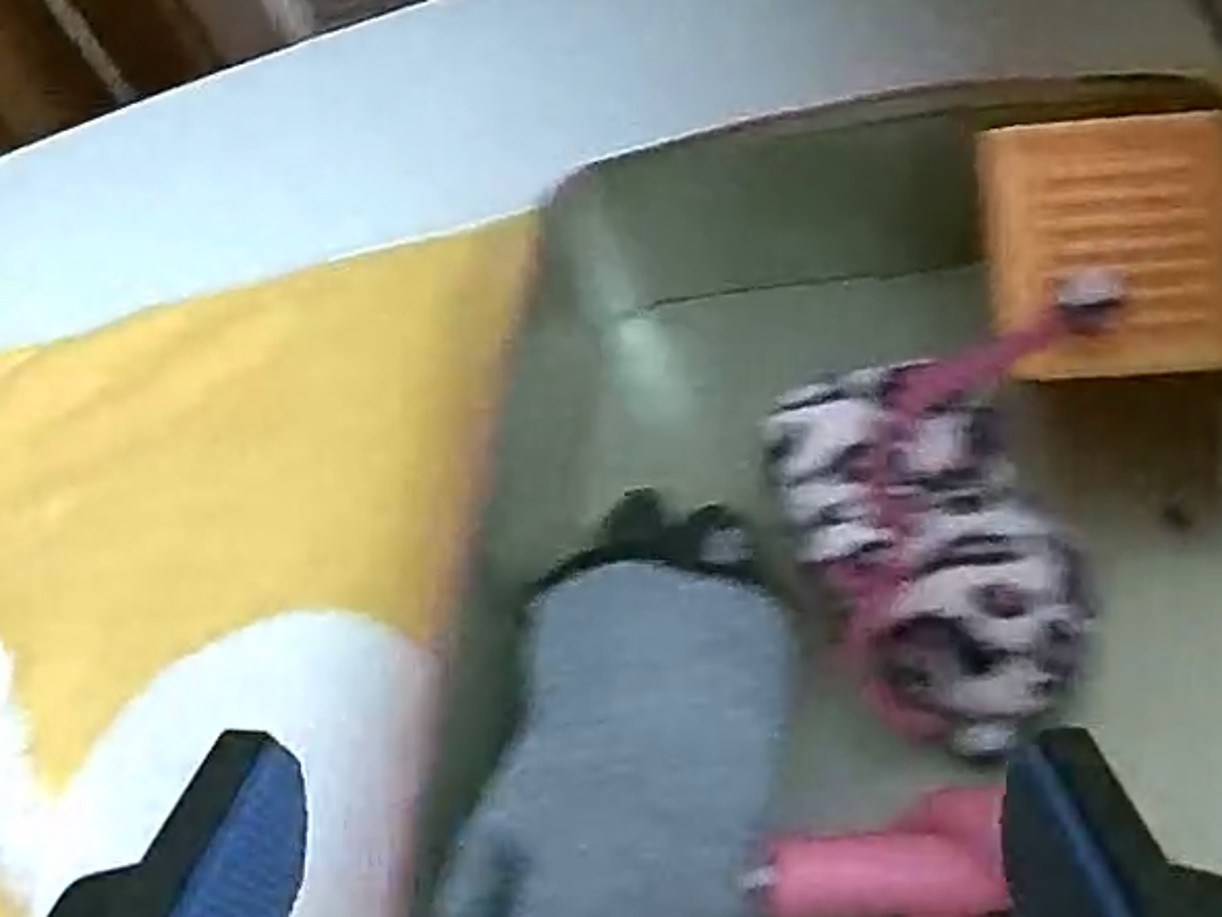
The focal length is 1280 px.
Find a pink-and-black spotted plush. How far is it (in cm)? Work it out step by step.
Position in the image: (936, 550)
Endpoints: (777, 504), (1062, 528)
Span in the image = √((1062 - 777)² + (528 - 504)²) = 286 px
True span ≈ 5.9 cm
Distance from the camera = focal length × true span / span in the image = 1280 × 5.9 / 286 = 26.4 cm
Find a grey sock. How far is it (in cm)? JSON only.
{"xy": [625, 789], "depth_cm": 22.5}
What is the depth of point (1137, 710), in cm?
24.4
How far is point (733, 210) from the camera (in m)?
0.324
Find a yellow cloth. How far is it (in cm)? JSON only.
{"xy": [54, 498], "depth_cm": 39.4}
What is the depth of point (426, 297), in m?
0.396
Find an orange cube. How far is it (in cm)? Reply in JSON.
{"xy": [1117, 243], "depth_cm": 24.2}
